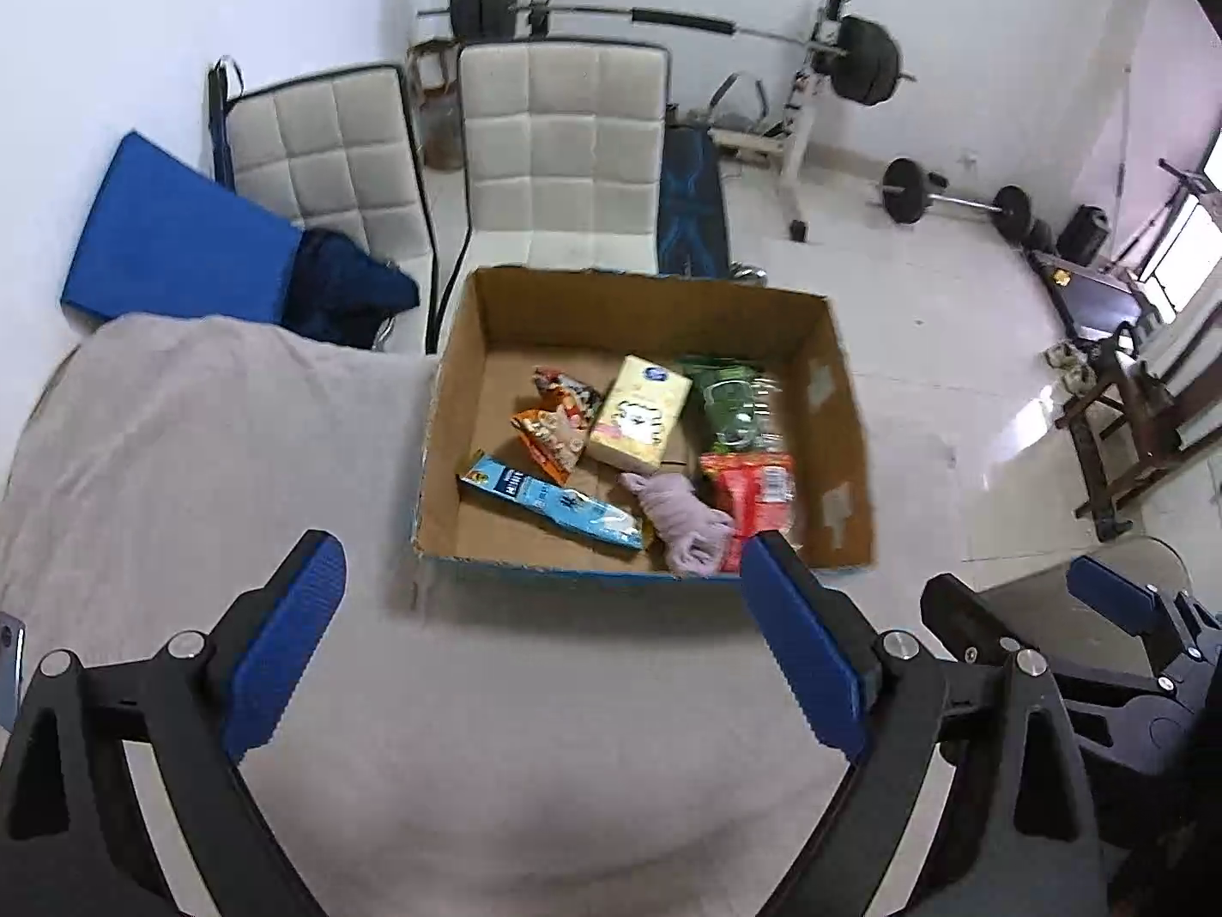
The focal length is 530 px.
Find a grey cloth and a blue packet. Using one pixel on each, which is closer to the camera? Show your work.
Grey cloth: at (485, 744), depth: about 34.4 cm
Blue packet: at (566, 507), depth: about 42.7 cm
Compare the depths: 34.4 < 42.7
Closer: grey cloth
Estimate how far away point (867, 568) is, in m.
0.310
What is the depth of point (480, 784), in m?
0.325
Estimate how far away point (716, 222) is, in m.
1.507
